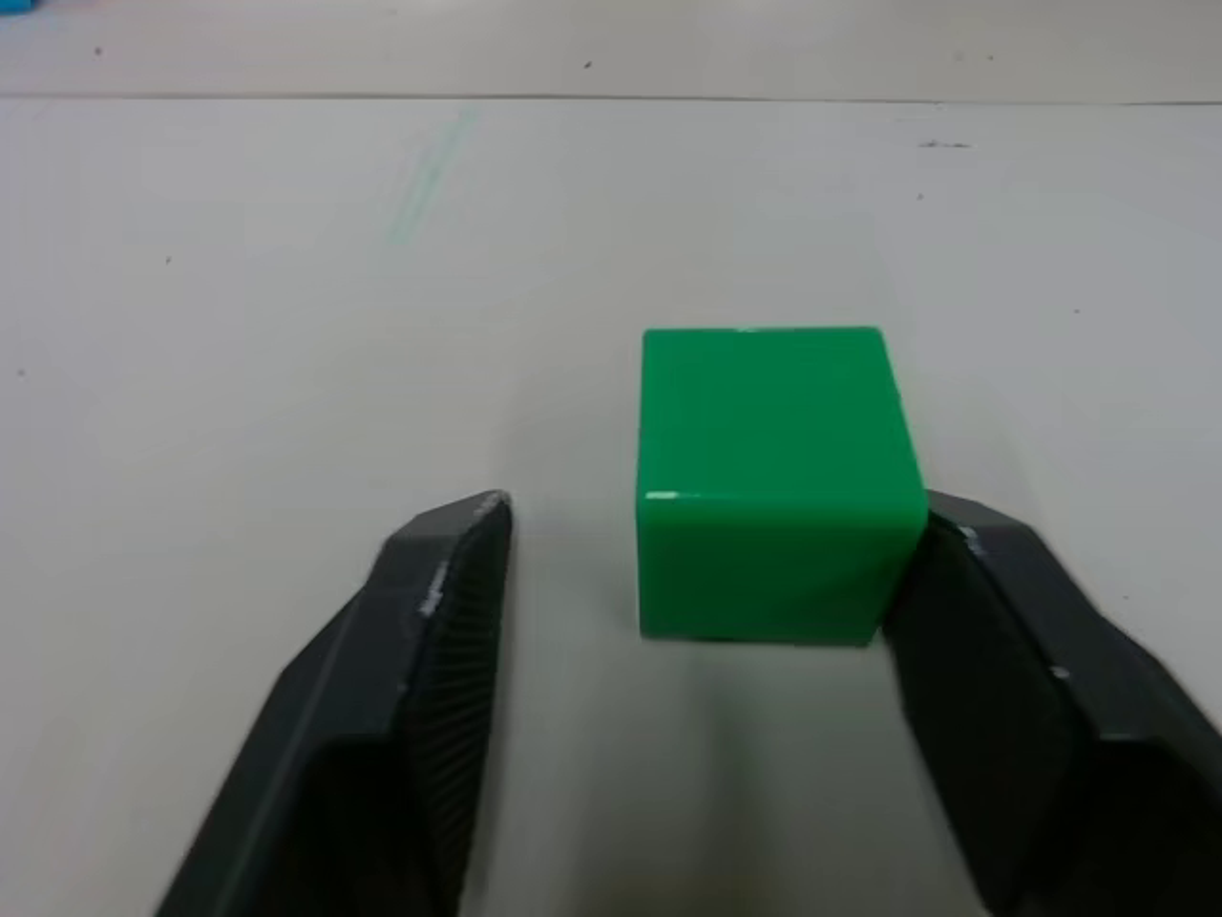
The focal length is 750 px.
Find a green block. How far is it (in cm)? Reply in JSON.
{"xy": [774, 480], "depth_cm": 7.9}
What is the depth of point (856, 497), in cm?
7.7
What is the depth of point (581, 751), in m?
0.089
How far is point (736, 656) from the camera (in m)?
0.096
